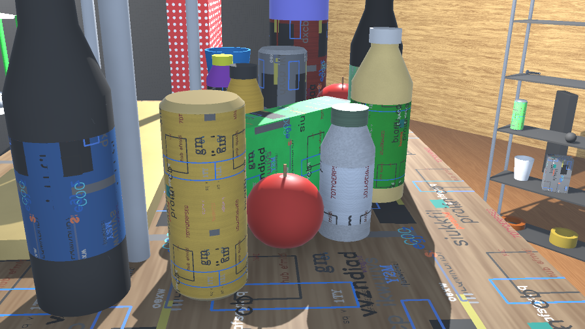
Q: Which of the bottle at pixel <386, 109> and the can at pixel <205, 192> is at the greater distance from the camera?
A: bottle
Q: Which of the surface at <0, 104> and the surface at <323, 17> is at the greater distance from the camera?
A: surface at <0, 104>
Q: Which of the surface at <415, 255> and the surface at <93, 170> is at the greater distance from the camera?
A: surface at <415, 255>
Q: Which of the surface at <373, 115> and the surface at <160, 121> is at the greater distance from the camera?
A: surface at <373, 115>
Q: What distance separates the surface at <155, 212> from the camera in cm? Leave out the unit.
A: 47.1
